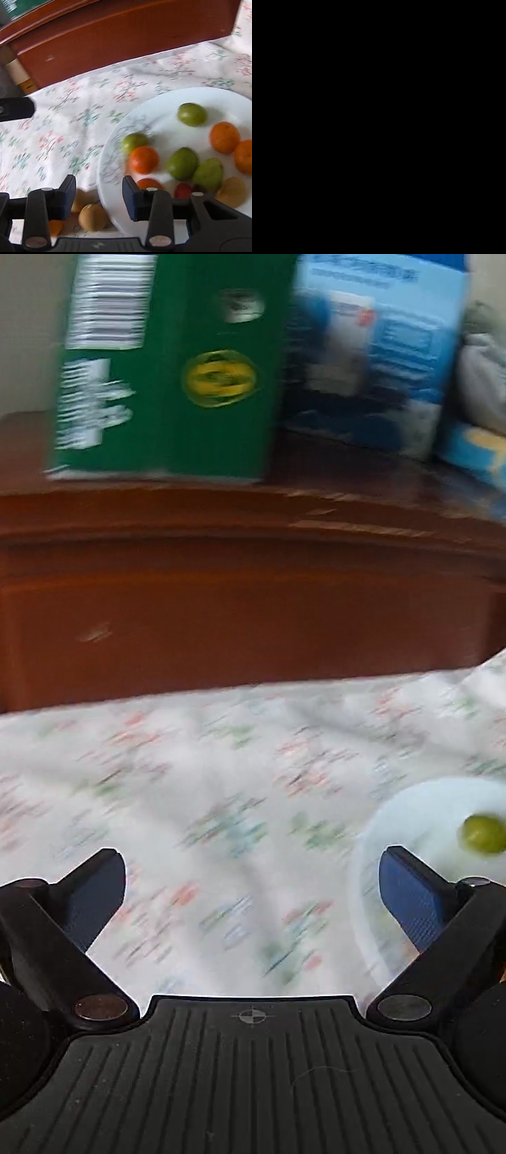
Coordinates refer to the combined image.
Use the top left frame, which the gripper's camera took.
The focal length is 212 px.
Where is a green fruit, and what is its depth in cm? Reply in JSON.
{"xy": [134, 140], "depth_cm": 22.7}
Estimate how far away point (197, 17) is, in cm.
28.2
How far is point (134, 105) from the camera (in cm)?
30.4
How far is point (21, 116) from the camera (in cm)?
17.1
